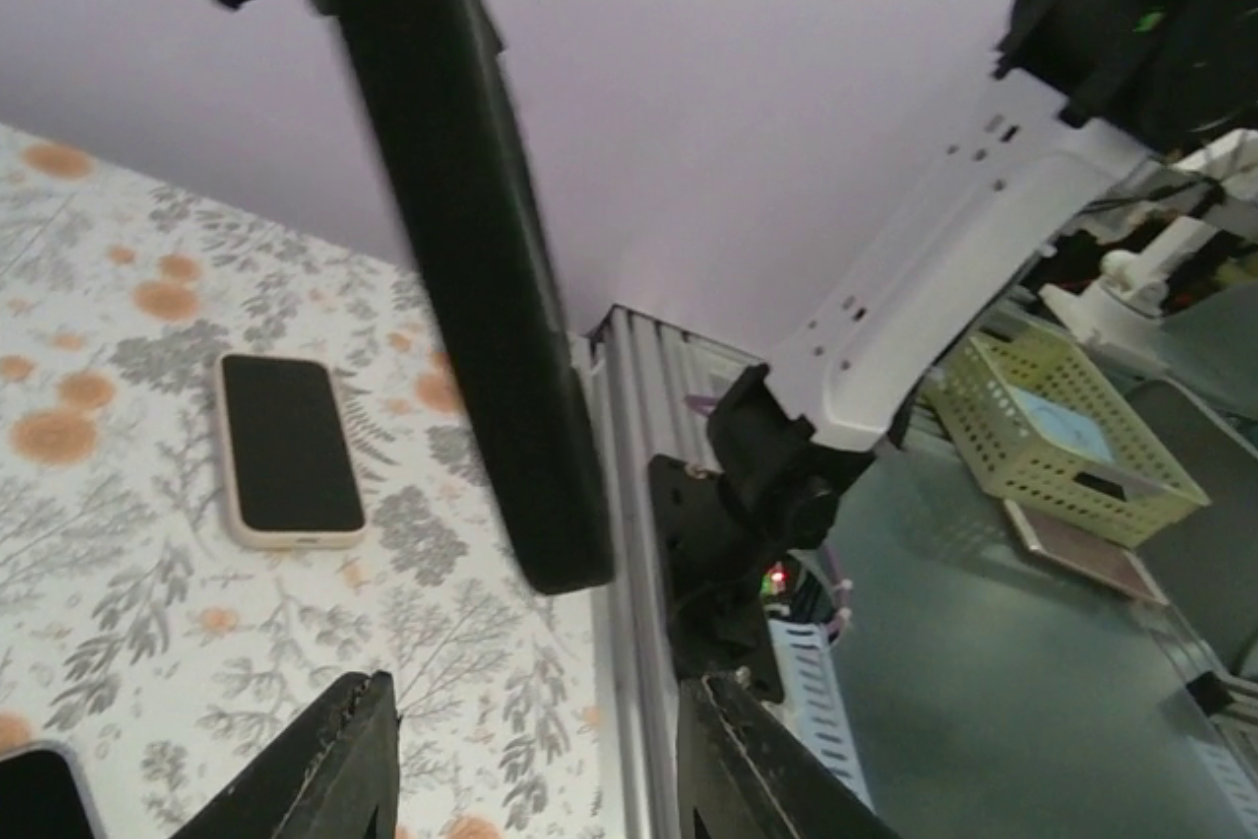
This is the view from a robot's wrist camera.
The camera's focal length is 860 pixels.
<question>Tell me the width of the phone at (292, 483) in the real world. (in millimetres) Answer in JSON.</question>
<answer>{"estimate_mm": 72}</answer>
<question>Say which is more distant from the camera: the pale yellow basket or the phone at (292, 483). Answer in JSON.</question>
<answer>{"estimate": "pale yellow basket"}</answer>
